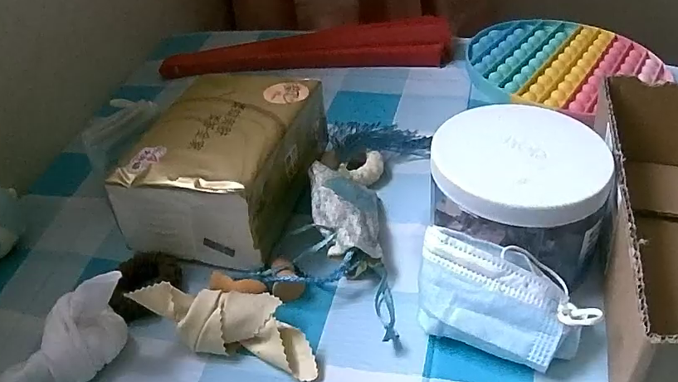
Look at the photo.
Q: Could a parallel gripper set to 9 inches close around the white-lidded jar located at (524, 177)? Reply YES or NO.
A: YES
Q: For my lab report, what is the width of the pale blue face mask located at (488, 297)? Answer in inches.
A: about 2.0 inches
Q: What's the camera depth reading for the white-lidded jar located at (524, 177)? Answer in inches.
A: about 11.7 inches
